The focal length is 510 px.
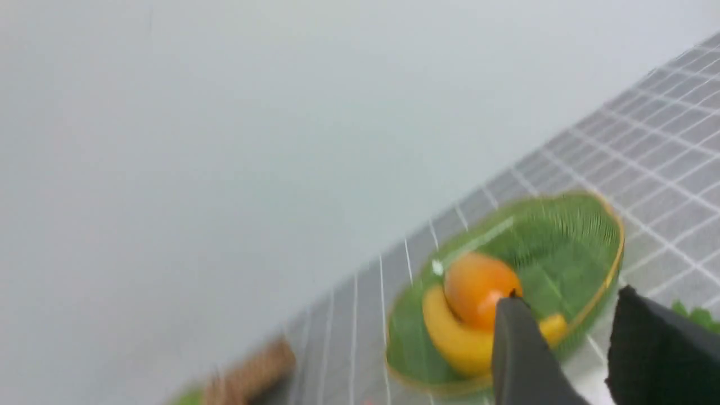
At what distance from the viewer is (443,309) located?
19.86 inches

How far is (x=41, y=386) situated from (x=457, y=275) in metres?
0.781

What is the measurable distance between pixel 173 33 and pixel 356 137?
0.273 metres

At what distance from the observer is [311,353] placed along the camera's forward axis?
0.722 metres

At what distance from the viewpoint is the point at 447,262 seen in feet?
1.888

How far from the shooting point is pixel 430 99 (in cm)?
72.2

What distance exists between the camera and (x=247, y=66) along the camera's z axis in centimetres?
68.1

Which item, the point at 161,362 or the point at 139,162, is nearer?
the point at 139,162

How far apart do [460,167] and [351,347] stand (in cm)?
30.8

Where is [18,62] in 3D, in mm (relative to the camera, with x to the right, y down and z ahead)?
(-452, -192, 654)

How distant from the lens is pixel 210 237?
0.782m

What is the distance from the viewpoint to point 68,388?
880 mm

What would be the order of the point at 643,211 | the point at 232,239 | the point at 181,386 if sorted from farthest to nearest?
the point at 181,386
the point at 232,239
the point at 643,211

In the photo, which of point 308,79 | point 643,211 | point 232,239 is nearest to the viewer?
point 643,211

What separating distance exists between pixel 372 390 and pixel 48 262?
1.796 feet

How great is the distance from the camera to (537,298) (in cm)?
50.0

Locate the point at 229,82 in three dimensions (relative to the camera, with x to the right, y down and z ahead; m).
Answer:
(-0.190, -0.174, 0.688)

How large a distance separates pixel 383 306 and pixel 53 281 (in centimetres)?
51.4

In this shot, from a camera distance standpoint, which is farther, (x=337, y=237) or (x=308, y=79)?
(x=337, y=237)

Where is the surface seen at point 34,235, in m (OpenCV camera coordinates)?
(-0.494, 0.035, 0.753)

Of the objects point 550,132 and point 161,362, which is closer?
point 550,132

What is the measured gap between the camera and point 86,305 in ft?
2.663

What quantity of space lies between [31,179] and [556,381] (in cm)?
81.7
